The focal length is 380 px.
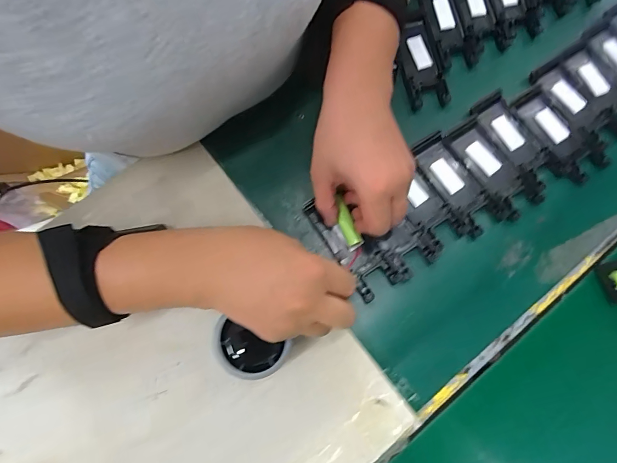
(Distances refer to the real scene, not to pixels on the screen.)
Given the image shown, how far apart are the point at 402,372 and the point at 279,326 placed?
147 mm

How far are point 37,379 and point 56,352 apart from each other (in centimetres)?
2.6

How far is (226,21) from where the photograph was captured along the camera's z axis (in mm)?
213

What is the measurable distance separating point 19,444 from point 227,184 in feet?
0.91

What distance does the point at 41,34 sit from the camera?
17.3 centimetres

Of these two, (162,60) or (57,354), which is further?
(57,354)

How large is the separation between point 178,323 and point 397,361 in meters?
0.20

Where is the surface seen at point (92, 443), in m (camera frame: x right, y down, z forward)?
(-0.179, 0.176, 0.313)

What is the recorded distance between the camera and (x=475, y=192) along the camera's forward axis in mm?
358

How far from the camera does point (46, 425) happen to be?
0.32 m

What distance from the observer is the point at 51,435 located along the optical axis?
31.4cm

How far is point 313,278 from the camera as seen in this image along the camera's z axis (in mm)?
236

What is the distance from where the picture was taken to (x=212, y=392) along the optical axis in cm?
31.7

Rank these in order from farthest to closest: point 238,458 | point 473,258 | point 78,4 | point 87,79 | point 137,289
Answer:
point 473,258 → point 238,458 → point 137,289 → point 87,79 → point 78,4

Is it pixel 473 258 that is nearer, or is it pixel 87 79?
pixel 87 79

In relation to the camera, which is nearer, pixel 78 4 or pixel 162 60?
pixel 78 4

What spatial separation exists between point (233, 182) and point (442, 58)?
24.7 cm

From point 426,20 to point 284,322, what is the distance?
1.142ft

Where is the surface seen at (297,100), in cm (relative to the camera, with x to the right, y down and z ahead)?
(-1.1, -13.0, 37.4)

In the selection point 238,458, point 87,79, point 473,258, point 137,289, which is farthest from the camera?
point 473,258

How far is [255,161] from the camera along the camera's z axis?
0.37 metres

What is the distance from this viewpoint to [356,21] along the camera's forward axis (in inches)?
10.96

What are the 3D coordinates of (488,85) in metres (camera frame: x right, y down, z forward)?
(0.188, -0.152, 0.394)
